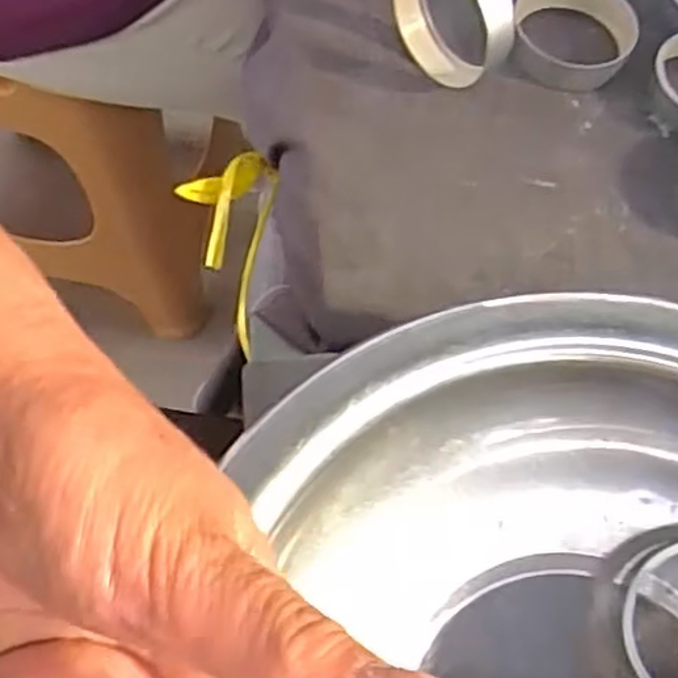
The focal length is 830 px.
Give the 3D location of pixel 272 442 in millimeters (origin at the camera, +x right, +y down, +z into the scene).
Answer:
(-23, 35, 283)

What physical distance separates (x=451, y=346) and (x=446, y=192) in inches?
5.03

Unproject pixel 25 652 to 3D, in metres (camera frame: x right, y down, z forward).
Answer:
(-0.073, 0.073, 0.195)

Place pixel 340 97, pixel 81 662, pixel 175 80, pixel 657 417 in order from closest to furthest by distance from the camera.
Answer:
pixel 81 662 → pixel 657 417 → pixel 340 97 → pixel 175 80

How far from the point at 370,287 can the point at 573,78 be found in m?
0.157

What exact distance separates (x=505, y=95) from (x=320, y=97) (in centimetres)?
9.5

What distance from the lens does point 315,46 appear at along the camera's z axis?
44.3 centimetres

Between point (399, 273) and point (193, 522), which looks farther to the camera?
point (399, 273)

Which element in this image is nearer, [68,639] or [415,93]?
[68,639]

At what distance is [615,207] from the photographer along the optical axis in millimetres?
398

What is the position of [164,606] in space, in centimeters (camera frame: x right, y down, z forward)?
(-3.3, 5.0, 15.6)

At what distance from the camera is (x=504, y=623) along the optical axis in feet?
1.054

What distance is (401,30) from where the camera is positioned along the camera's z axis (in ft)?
1.383

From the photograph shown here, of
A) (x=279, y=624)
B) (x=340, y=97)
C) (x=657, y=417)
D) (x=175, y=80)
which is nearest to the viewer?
(x=279, y=624)

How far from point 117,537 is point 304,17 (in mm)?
360

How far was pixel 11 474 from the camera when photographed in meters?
0.166

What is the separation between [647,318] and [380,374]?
0.331ft

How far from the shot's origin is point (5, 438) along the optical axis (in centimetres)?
16.9

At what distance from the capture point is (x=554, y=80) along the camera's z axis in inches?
16.79

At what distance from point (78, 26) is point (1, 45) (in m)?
0.066

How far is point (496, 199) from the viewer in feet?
1.317

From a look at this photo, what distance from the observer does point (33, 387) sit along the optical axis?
17.6 cm
